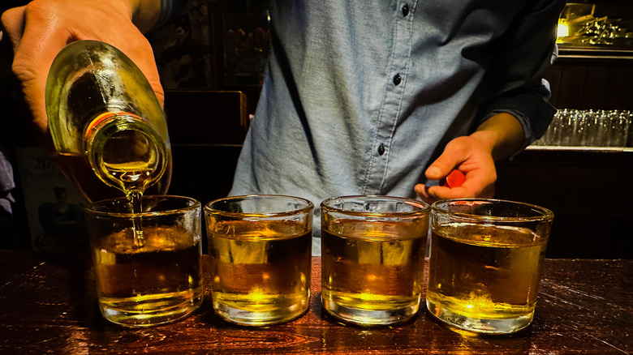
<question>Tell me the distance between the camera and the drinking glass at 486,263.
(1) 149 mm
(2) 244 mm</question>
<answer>2</answer>
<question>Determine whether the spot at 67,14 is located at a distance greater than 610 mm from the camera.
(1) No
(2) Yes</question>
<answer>1</answer>
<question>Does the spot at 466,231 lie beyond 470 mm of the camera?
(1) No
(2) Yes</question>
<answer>1</answer>
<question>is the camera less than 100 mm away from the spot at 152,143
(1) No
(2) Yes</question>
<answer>1</answer>
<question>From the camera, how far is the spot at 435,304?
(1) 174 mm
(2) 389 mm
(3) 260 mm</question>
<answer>3</answer>
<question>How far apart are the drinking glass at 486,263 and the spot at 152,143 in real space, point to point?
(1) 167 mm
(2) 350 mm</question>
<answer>1</answer>
